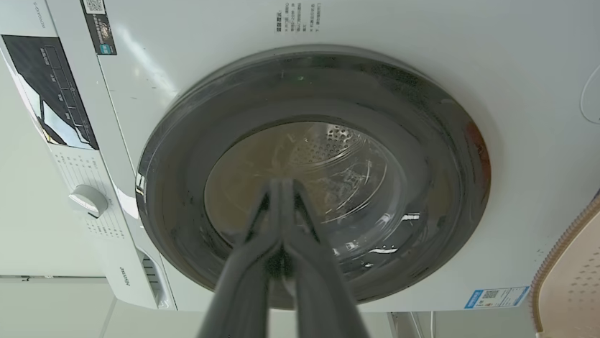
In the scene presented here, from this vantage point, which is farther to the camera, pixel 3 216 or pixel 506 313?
pixel 3 216

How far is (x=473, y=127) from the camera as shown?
16.88 inches

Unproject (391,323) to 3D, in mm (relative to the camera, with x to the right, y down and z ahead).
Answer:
(360, 609, 1424)

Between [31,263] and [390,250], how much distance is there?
1.693m

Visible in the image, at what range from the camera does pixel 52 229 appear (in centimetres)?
139.8

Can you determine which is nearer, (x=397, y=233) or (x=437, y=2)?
(x=437, y=2)

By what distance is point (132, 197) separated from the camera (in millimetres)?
520

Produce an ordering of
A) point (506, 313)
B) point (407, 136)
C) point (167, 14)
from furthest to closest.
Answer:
point (506, 313), point (407, 136), point (167, 14)

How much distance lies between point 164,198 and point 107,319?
1204mm

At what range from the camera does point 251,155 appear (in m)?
0.514

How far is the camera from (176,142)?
1.373 ft

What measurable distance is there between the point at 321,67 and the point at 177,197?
0.270 meters

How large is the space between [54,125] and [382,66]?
429mm

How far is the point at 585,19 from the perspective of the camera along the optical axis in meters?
0.397

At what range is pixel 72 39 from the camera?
37.8 centimetres

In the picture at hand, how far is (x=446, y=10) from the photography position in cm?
38.1

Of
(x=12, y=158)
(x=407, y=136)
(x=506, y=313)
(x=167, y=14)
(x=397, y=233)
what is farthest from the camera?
(x=12, y=158)

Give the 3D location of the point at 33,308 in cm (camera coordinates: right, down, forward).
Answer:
(-114.7, 60.2, 142.8)

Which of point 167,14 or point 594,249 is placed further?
point 594,249

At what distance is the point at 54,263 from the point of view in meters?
1.525

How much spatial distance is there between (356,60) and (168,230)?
359 millimetres

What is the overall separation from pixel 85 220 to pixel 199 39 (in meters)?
0.371

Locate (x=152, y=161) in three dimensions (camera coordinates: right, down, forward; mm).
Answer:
(-185, -10, 431)
